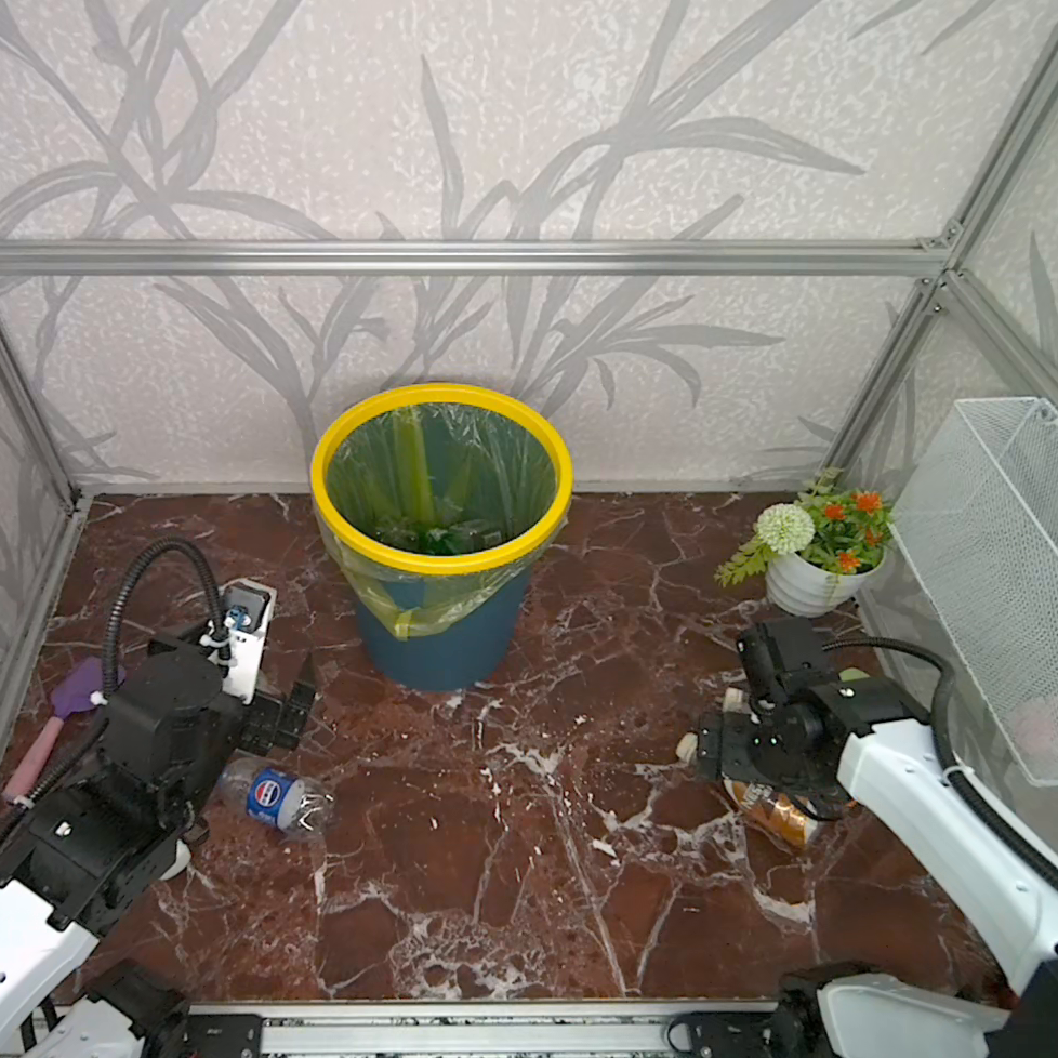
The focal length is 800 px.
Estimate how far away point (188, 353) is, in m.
1.095
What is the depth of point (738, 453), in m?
1.253
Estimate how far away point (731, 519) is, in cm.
121.0
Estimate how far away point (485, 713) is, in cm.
99.4
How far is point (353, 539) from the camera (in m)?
0.780
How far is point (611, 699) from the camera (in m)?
1.008
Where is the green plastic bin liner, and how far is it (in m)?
(438, 478), 1.009 m
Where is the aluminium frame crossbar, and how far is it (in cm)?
(36, 253), 97.3 cm
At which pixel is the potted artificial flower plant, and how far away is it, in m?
(811, 551), 0.999 m
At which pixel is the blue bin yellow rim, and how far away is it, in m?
(435, 502), 1.036 m
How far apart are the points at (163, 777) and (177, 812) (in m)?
0.046
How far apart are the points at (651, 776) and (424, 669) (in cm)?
30.5
